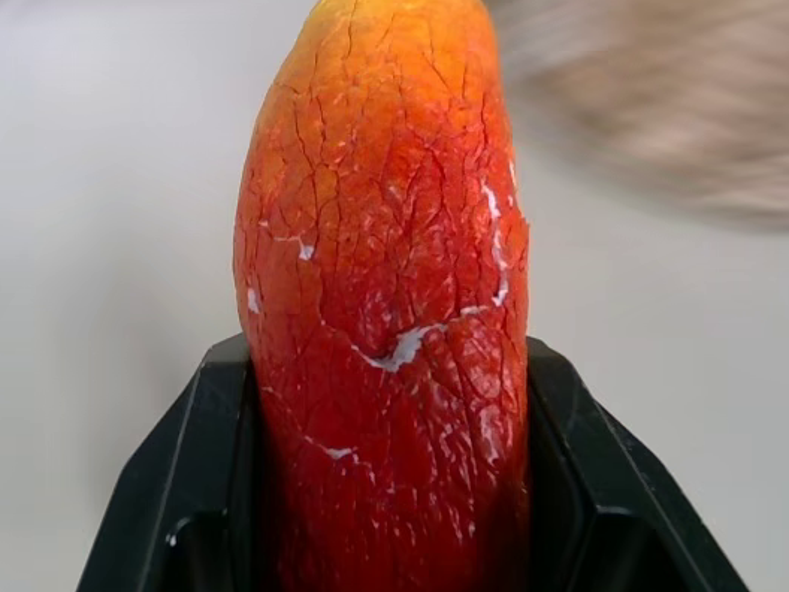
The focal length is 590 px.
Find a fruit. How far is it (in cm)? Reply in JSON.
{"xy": [384, 316], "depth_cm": 6.3}
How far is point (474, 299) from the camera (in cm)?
6.4
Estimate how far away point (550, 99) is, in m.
0.201
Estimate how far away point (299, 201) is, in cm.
6.9
